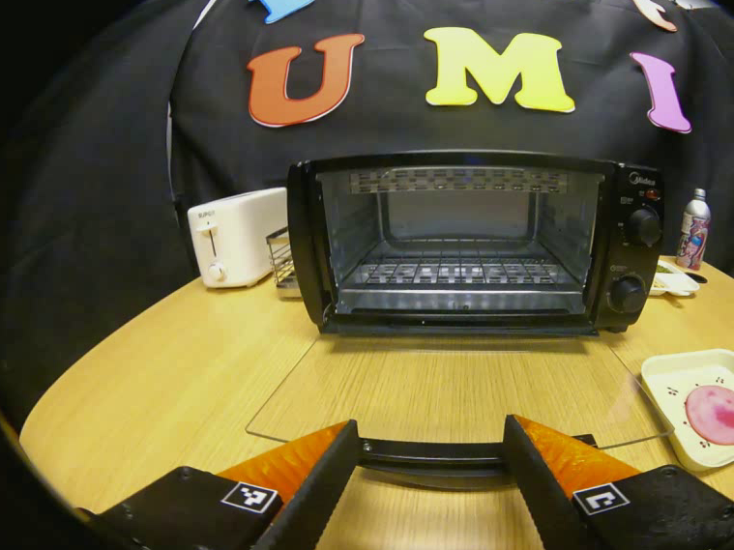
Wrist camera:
What's the camera depth reading for the white toaster at column 237, row 237 in cm? Round it.
43 cm.
How far from the camera would you say the small dish at column 675, row 280 is in cm? Round it.
About 27 cm.
What's the depth to the white square plate at column 679, row 378 in cm? Round it.
14 cm or so.
What is the distance between the point at column 404, row 448 and the bottle at column 694, row 228, measured point to point in cm? Round it.
I get 59 cm.
Depth check: which is nearer the camera, the point at column 417, row 111 or the black electric oven at column 474, row 241?
Closer: the black electric oven at column 474, row 241
Tell me by how much the bottle at column 694, row 228 is farther from the camera than the point at column 404, row 448. Report lengths in cm. Round it.
It's 16 cm deeper.
Is the point at column 552, row 293 nearer to the point the photo was taken from than the point at column 237, row 309? Answer yes or no.
yes
